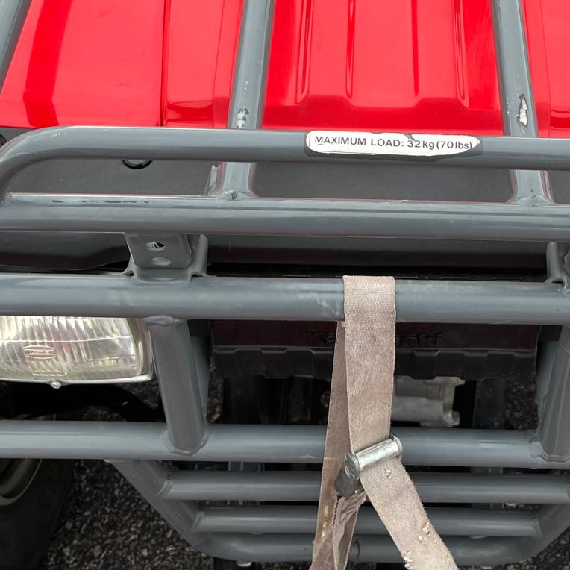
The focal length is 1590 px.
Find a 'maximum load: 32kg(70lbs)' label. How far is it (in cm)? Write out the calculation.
Location: (389, 144)
Opposite edges: (307, 142), (478, 145)
Size in pixels = √((478 - 307)² + (145 - 142)²) = 171 px
Physical size ≈ 10.4 cm
Distance = focal length · physical size / size in pixels = 1590 · 10.4 / 171 = 96.7 cm
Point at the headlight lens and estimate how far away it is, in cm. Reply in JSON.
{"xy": [43, 348], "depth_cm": 113.6}
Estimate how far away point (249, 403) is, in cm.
139.1
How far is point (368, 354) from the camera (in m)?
1.038
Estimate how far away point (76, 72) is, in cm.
125.4
